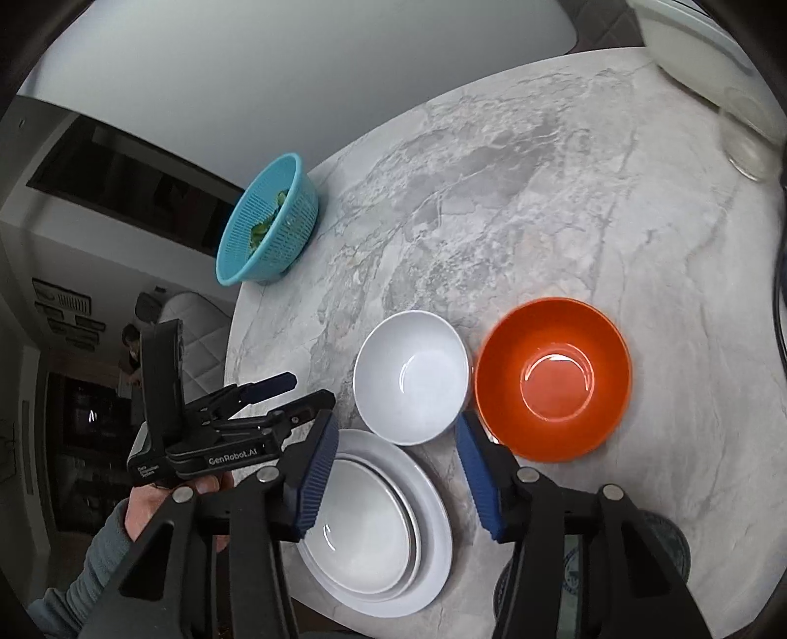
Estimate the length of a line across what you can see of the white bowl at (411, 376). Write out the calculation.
True size ~ 10.5 cm
Edges: (358, 351), (463, 404)
Size in pixels = sqrt((463 - 358)**2 + (404 - 351)**2) = 118 px
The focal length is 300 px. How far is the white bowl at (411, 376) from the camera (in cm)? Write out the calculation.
Depth = focal length * true size / size in pixels = 300 * 10.5 / 118 = 26.7 cm
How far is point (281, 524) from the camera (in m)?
0.065
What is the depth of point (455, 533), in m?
0.229
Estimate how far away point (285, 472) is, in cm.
8.2
